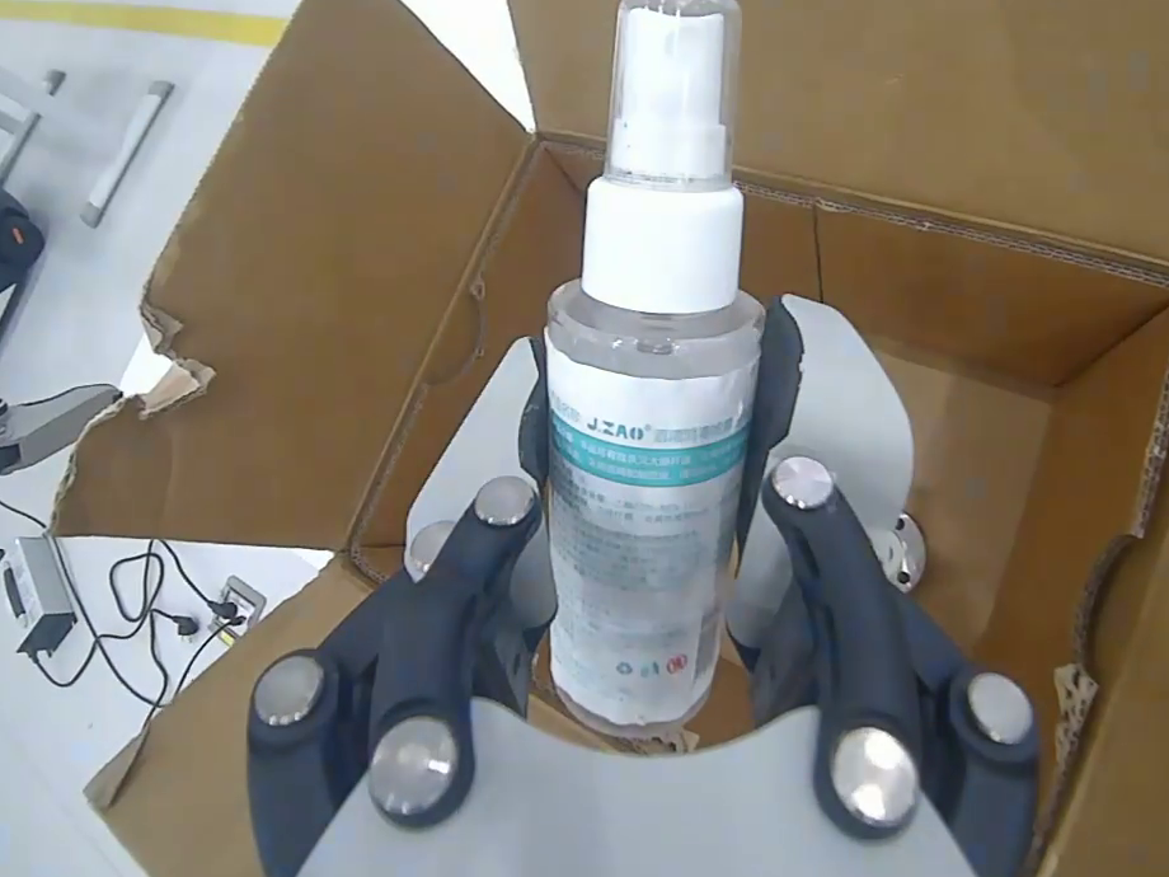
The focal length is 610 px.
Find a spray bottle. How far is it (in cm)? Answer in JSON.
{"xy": [656, 336], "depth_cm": 10.2}
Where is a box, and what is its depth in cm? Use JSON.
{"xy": [1045, 94], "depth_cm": 18.6}
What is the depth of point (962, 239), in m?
0.24
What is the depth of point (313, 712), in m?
0.07
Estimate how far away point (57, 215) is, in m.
1.66
